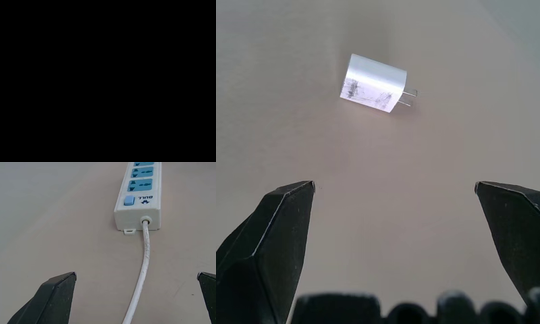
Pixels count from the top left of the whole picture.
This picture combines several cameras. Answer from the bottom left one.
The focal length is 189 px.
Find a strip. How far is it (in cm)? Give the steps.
Position in the image: (139, 189)
Edges: (119, 191), (161, 192)
Size in the image = sqrt((161 - 119)**2 + (192 - 191)**2) = 42 px
Real size ~ 5.3 cm
Depth = focal length * real size / size in the image = 189 * 5.3 / 42 = 23.8 cm
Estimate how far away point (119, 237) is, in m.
0.24
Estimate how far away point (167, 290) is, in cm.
17.2
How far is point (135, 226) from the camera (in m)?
0.23
